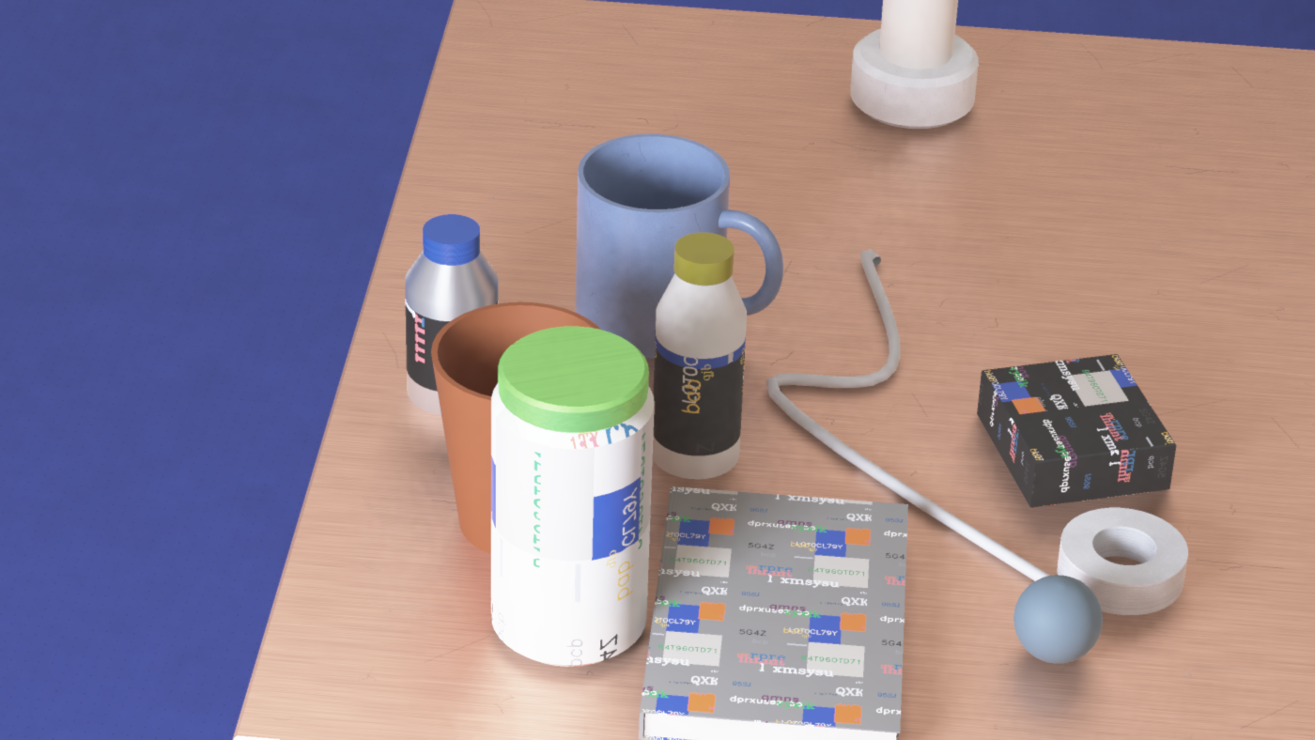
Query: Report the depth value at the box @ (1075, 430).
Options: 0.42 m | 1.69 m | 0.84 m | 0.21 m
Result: 1.69 m
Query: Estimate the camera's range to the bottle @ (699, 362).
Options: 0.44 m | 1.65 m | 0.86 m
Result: 1.65 m
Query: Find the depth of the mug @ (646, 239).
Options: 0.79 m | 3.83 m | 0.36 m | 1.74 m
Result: 1.74 m
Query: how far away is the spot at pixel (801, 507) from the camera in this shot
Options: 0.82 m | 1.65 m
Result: 1.65 m
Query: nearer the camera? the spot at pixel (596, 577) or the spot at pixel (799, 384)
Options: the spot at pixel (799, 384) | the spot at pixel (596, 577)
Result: the spot at pixel (596, 577)
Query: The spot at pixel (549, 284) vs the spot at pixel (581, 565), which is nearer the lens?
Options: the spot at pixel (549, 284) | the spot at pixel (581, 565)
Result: the spot at pixel (581, 565)
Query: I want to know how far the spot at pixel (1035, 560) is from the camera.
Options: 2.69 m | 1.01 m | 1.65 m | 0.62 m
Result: 1.65 m
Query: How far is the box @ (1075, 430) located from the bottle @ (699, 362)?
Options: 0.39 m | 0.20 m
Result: 0.20 m
